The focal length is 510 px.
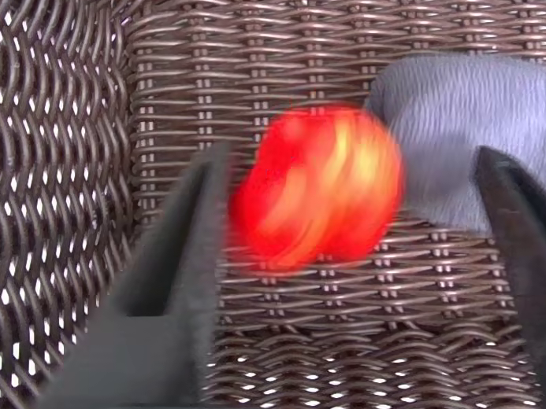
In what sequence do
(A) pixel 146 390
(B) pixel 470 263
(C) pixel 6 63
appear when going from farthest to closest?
(B) pixel 470 263 → (C) pixel 6 63 → (A) pixel 146 390

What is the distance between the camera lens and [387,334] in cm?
18.9

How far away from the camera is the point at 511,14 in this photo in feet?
0.599

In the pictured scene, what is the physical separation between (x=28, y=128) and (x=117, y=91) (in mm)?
45

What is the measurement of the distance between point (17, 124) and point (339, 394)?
12.5 cm

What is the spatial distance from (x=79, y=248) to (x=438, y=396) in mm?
123

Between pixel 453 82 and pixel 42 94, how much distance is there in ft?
0.392

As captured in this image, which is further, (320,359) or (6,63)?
(320,359)

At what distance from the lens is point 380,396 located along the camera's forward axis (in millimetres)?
159

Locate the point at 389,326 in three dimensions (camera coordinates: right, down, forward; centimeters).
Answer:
(4.4, 4.6, 19.1)

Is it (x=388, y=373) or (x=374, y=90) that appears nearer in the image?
(x=374, y=90)

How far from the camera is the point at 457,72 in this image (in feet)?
0.434

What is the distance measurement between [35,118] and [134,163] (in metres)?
0.047

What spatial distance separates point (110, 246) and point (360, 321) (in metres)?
0.095

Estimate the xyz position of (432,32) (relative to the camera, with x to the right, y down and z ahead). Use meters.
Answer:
(0.061, -0.065, 0.185)

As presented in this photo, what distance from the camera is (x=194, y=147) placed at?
0.194 metres

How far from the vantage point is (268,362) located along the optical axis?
0.180 metres

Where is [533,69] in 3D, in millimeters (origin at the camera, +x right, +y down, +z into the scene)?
(71, -37, 131)

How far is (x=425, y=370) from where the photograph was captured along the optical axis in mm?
168

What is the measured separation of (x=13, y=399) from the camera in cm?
13.7

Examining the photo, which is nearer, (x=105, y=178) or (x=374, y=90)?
(x=374, y=90)

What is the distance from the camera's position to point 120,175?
0.624 ft

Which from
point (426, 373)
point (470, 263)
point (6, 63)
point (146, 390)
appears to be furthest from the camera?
point (470, 263)
